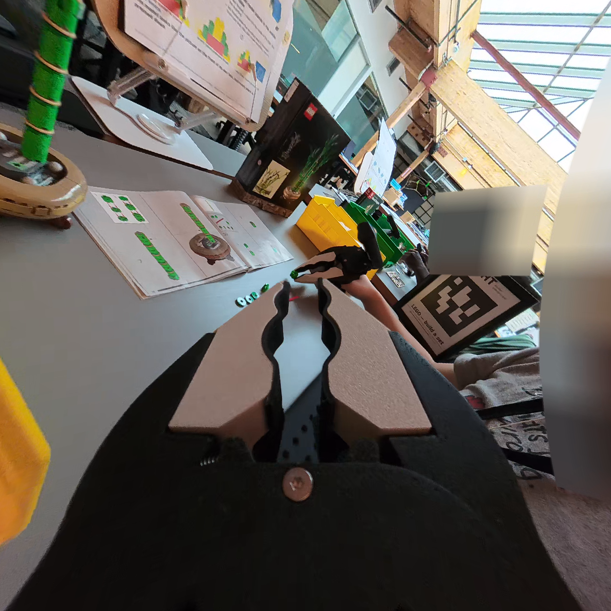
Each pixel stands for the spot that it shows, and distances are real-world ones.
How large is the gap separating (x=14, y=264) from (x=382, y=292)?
0.98 meters

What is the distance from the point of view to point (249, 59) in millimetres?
486

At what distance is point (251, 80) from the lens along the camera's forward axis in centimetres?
51.2

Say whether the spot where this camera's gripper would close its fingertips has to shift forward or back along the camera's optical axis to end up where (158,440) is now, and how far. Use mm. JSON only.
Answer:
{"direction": "back", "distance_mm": 91}

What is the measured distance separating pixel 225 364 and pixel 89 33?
3.23 meters

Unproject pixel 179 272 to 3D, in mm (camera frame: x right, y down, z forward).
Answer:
(-169, -45, 344)

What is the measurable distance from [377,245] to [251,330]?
1.480 ft

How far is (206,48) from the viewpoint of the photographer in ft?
1.37

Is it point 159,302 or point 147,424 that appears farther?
point 159,302

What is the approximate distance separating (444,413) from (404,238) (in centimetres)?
189.2

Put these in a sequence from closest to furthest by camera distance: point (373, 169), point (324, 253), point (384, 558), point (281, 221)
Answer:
point (384, 558) < point (324, 253) < point (281, 221) < point (373, 169)

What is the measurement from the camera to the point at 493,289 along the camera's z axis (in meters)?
0.71

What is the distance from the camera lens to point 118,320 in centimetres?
25.2

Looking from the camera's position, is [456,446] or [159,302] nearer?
[456,446]

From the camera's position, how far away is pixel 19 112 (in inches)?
13.04

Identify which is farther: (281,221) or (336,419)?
(281,221)

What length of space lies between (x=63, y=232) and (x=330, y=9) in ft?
21.53

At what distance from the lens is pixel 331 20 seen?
460.8 centimetres

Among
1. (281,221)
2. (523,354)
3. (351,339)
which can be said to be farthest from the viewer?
(281,221)

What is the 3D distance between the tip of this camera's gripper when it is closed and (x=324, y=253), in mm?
419

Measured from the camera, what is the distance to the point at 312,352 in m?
0.44

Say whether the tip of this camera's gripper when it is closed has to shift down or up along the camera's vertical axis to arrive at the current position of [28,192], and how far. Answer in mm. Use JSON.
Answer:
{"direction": "up", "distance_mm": 79}

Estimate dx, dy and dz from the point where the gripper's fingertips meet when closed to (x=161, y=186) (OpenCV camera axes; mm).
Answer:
(-243, -186, 282)

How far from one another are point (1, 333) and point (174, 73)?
421mm

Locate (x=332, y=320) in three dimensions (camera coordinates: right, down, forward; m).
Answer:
(0.011, 0.006, 0.101)

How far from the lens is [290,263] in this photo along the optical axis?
59.8 centimetres

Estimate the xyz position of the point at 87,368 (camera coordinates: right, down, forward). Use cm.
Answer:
(-18.0, 5.2, 21.2)
